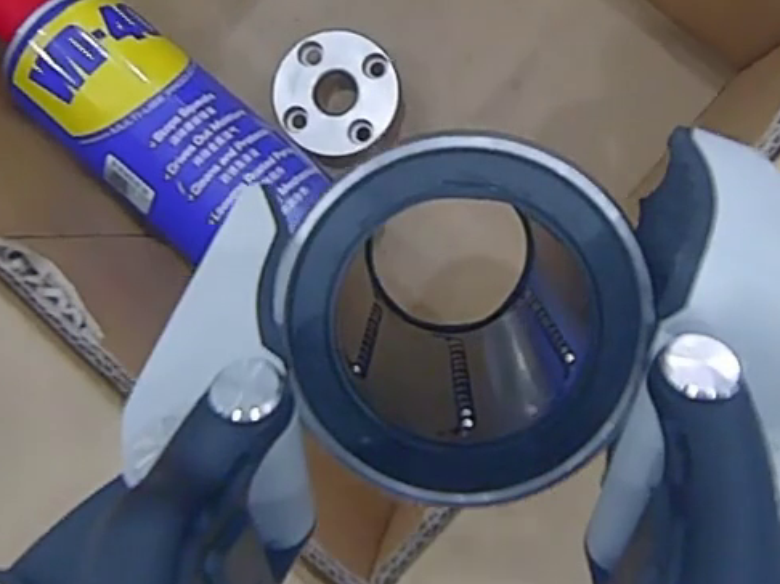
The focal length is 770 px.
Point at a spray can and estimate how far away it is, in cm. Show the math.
Pixel: (93, 74)
Edge pixels: (86, 168), (185, 52)
Apparent size = sqrt((185 - 86)**2 + (168 - 52)**2) = 153 px
True size ~ 6.1 cm
Distance from the camera = focal length * true size / apparent size = 770 * 6.1 / 153 = 30.7 cm
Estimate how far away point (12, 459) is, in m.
0.201
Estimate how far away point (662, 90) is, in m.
0.347
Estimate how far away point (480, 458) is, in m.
0.107
